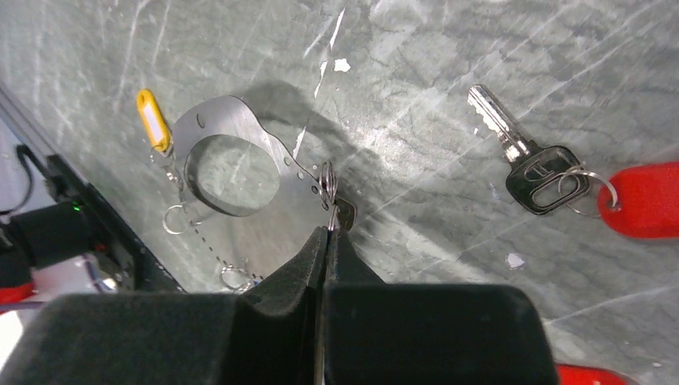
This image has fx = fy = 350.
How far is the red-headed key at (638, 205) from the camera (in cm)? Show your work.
Real span ≈ 2.2 cm
Opposite edges: (638, 167), (638, 237)
Span in pixels = 237 - 167 = 70 px
Distance = focal length · real span / span in pixels = 350 · 2.2 / 70 = 11.0 cm
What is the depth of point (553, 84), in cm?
11.5
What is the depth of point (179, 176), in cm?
25.0
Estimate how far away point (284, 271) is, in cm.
9.4
